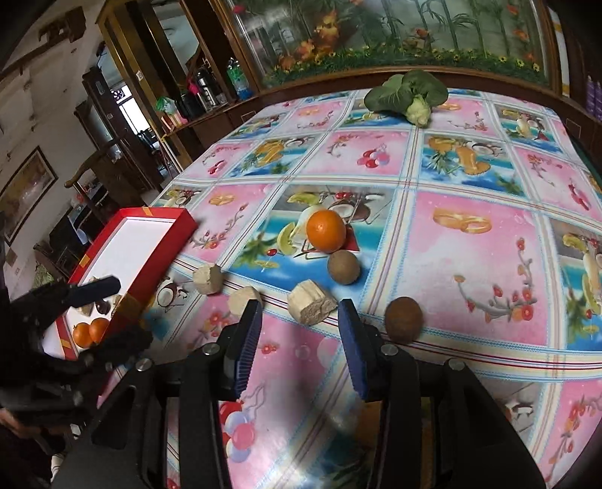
A straight line from the orange located at (326,230) to the pale chunk located at (311,307) would be six centimetres long.
Between the orange and the pale chunk, the one that comes first in depth is the pale chunk.
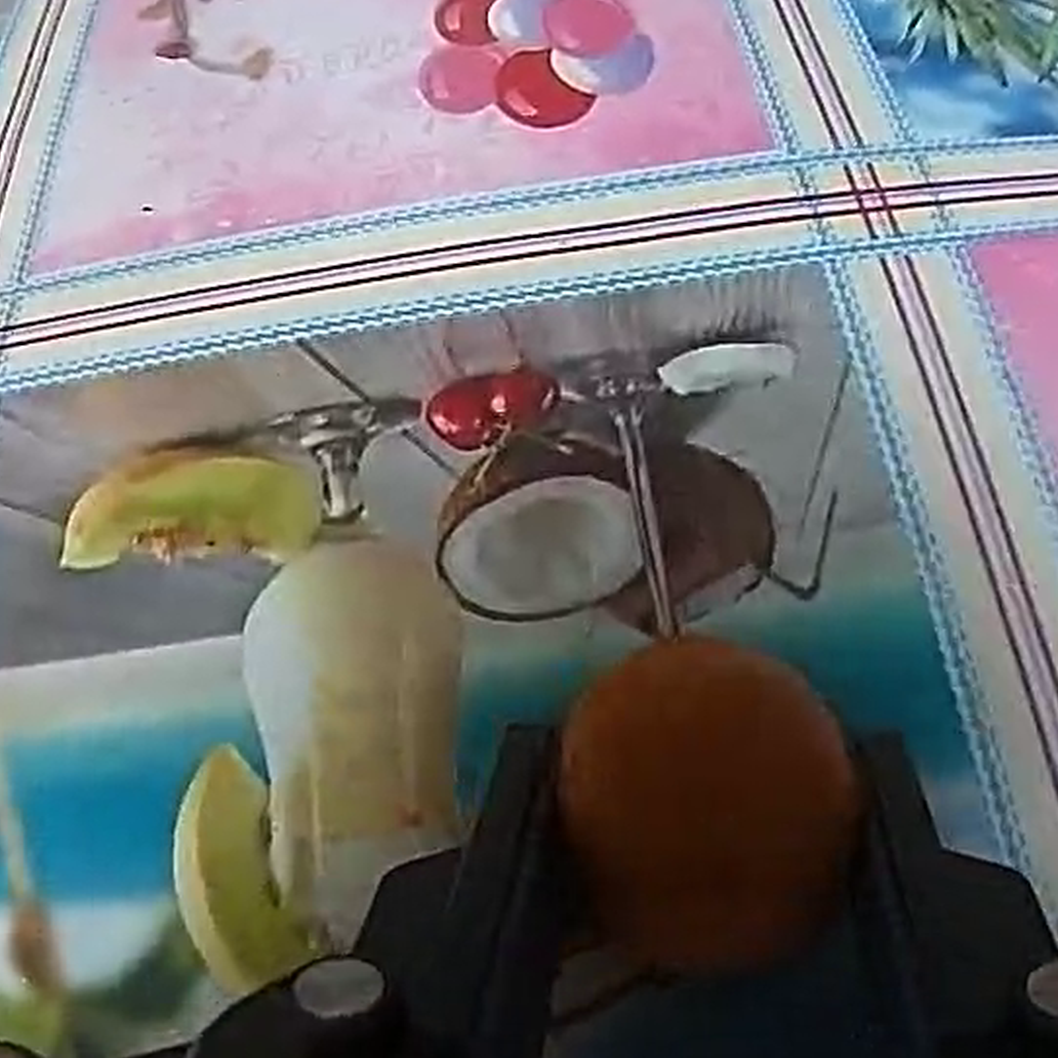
A straight line from the picture-printed tablecloth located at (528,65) to the small orange fruit located at (701,801) would be fourteen centimetres long.
Between the small orange fruit and the picture-printed tablecloth, the one that comes first in depth is the small orange fruit.
